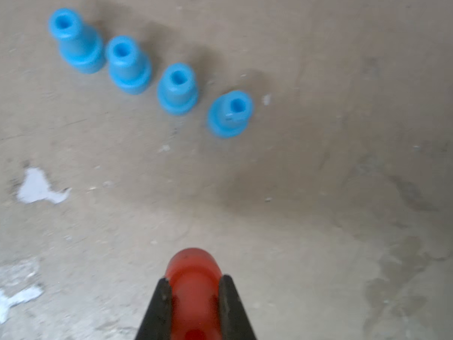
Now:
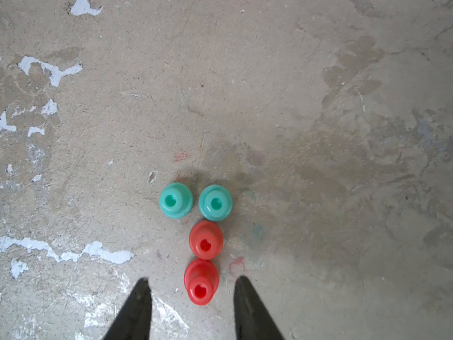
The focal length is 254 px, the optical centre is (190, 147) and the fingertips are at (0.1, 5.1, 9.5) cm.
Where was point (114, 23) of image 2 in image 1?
[88, 216]
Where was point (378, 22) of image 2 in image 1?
[425, 217]
